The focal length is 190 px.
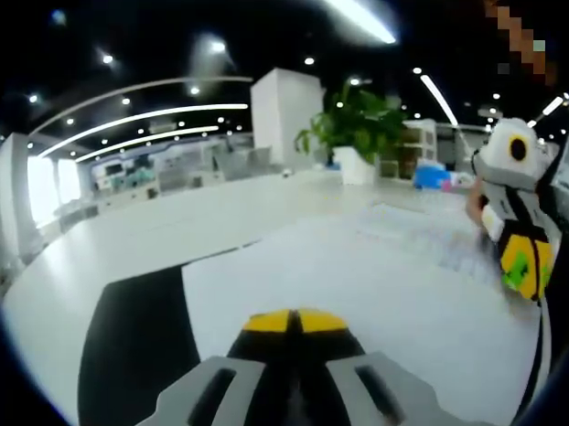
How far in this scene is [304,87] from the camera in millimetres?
3201

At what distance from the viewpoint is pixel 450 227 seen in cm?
21.9

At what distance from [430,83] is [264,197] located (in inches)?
172.12

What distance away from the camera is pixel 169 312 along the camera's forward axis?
126mm

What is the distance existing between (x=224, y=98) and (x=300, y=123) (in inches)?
90.83

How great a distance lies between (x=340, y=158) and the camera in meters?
0.642

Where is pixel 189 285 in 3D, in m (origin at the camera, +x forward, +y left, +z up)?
(0.163, 0.092, -0.069)

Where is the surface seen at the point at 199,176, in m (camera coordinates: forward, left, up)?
(2.482, 1.168, 0.503)

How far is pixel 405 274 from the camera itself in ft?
0.469

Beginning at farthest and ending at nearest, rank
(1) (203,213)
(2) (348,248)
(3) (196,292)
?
(1) (203,213) > (2) (348,248) > (3) (196,292)

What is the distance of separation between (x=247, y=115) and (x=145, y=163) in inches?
120.42

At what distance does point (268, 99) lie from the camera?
3161 mm

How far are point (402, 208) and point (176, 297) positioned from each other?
385 mm

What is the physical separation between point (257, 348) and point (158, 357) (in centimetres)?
8.5

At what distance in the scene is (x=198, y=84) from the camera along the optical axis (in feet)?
10.583

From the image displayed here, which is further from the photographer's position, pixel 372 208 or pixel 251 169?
pixel 251 169

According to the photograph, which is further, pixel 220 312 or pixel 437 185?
pixel 437 185

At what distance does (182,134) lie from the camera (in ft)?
13.978

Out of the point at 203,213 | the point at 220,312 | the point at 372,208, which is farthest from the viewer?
the point at 203,213

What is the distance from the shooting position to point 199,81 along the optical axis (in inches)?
123.88

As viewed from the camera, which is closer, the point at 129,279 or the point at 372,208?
the point at 129,279

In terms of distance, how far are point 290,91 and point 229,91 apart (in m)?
1.783

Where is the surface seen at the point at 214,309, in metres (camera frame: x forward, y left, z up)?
(0.132, 0.056, -0.075)
